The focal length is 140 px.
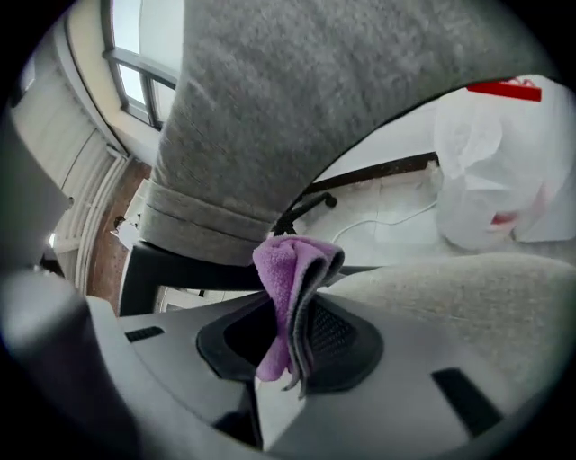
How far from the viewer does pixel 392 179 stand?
62.6 cm

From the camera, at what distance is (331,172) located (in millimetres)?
826

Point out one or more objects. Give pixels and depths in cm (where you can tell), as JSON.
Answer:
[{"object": "cloth", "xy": [290, 274], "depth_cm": 9.0}, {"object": "chair seat", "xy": [468, 296]}]

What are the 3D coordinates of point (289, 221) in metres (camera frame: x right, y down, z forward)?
(-0.012, -0.035, 0.942)

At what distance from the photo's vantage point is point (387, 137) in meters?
0.454

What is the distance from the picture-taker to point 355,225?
2.317 ft

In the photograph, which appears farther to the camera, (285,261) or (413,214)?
(413,214)

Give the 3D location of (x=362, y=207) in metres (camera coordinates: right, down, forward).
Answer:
(0.406, -0.106, 0.720)

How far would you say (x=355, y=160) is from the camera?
65.3cm

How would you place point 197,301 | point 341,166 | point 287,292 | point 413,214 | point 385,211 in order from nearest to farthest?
point 287,292 → point 413,214 → point 385,211 → point 341,166 → point 197,301

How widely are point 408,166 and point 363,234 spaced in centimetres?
43.6

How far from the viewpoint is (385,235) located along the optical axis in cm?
55.9

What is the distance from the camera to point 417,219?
1.536 feet

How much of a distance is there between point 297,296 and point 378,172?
0.846 m

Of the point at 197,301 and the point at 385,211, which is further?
the point at 197,301

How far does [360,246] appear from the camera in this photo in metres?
0.637

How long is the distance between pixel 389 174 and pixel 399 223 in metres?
0.305

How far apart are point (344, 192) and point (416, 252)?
0.574 m
